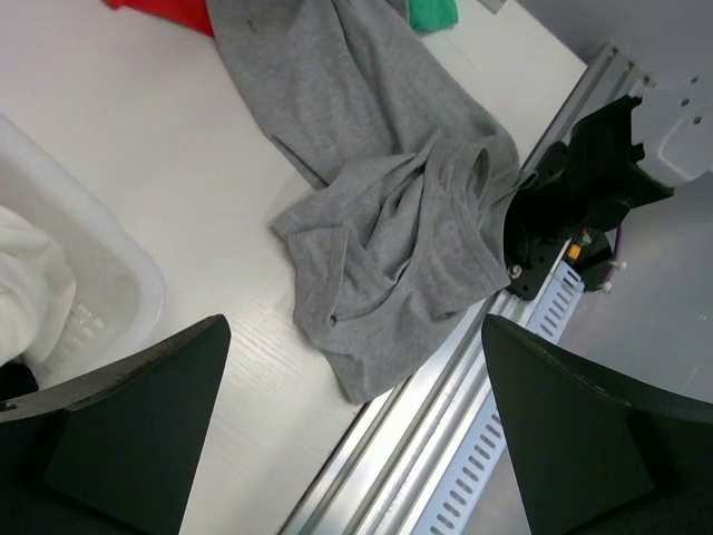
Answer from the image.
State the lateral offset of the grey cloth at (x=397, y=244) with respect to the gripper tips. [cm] 3.6 to the right
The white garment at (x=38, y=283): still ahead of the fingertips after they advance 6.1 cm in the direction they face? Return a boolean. true
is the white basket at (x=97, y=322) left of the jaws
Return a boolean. true
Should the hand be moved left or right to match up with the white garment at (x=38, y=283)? left
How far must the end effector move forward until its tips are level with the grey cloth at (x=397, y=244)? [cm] 19.0
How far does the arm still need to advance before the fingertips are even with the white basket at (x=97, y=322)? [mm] 97
